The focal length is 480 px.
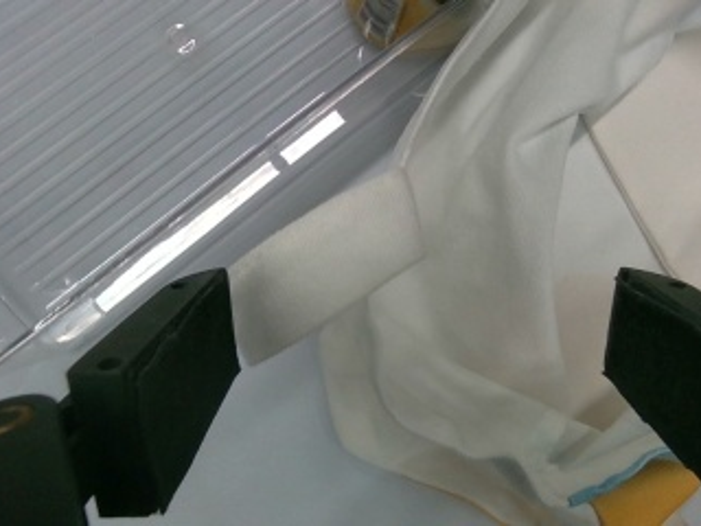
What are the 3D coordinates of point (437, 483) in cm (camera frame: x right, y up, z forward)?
(3.9, -10.0, 21.3)

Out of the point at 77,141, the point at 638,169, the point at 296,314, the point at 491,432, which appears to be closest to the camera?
the point at 296,314

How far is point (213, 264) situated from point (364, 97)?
103 mm

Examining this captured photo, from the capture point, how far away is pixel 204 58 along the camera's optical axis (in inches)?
8.47

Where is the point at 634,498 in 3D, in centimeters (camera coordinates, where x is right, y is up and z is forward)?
(9.6, -8.0, 15.5)

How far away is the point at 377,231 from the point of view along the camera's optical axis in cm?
11.1

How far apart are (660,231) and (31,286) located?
0.963ft

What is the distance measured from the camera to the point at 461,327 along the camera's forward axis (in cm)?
17.9

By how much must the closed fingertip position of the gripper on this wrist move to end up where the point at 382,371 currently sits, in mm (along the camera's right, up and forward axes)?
(-4, -30, 53)

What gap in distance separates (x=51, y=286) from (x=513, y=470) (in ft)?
0.65

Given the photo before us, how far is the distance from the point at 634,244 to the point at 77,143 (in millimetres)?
265

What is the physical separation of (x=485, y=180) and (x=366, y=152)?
0.08 meters

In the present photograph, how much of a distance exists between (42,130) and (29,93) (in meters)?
0.02

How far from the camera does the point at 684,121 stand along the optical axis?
0.763 feet

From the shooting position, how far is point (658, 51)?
0.22 m

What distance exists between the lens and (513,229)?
0.15m

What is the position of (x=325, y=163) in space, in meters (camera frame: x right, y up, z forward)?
(-0.011, 0.046, 0.221)

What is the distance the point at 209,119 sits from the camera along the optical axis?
0.707 ft

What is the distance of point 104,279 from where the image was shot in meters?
0.21

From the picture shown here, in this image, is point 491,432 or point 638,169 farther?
point 638,169

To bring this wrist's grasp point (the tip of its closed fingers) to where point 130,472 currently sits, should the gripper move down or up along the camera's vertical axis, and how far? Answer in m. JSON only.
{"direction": "down", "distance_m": 0.021}

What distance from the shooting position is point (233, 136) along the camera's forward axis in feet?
0.71

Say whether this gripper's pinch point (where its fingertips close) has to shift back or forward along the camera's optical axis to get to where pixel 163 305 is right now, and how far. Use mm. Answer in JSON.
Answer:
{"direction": "back", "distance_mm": 31}

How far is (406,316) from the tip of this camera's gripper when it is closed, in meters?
0.08

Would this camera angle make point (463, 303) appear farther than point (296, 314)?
Yes

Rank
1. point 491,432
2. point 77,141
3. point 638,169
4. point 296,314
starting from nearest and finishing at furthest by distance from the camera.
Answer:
point 296,314
point 491,432
point 77,141
point 638,169

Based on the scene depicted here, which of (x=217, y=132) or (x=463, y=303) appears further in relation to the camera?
(x=217, y=132)
